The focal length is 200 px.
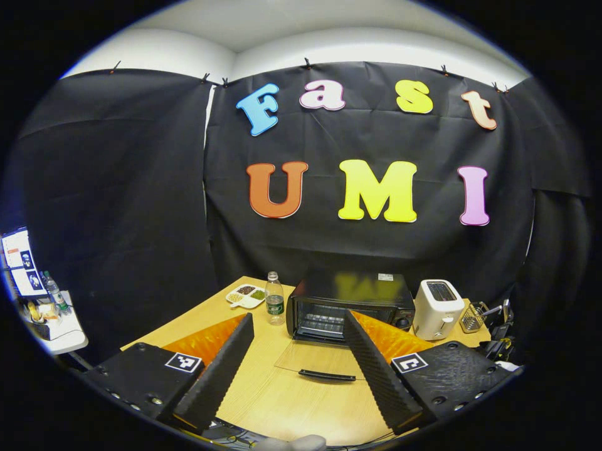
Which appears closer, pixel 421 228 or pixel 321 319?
pixel 321 319

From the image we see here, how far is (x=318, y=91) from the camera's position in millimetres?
793

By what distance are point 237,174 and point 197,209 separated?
0.293m

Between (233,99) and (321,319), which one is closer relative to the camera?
(321,319)

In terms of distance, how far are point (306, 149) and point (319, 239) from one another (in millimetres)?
479

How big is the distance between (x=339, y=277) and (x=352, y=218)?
36.0 centimetres

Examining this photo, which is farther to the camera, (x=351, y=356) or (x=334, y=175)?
(x=334, y=175)

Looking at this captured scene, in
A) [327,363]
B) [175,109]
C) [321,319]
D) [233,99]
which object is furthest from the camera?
[233,99]

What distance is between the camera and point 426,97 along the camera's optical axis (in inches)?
24.93

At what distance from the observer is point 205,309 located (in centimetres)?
64.0

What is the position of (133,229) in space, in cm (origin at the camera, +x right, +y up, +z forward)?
(-73.4, -1.4, 65.2)

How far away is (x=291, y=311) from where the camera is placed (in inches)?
19.35

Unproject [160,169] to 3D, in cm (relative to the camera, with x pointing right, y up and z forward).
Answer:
(-65.5, 30.1, 73.0)

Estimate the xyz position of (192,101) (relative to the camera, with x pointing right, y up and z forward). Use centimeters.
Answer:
(-59.1, 77.5, 76.7)

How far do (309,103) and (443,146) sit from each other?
67.7cm

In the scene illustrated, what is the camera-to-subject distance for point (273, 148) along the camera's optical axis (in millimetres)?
907

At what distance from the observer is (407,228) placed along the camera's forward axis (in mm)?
777

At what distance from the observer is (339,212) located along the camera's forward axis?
0.865 m

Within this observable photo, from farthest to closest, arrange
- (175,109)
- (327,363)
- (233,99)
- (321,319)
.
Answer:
(233,99), (175,109), (321,319), (327,363)

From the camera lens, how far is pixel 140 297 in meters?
0.660

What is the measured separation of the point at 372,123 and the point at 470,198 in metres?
0.589

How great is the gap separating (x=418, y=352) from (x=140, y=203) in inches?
39.13

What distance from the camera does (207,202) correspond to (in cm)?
100.9
